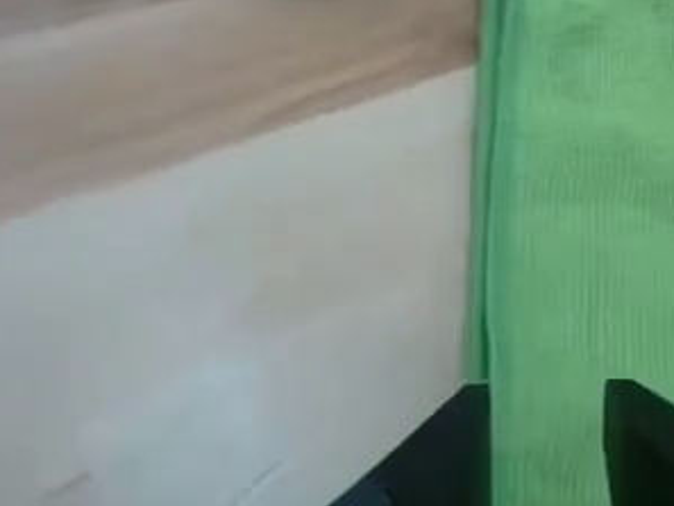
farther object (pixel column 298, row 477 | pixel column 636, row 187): pixel column 636, row 187
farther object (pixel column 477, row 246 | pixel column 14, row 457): pixel column 477, row 246
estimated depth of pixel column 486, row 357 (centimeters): 15
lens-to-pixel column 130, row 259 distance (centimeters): 16
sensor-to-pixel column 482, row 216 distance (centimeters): 17
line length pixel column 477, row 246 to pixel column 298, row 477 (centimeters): 6
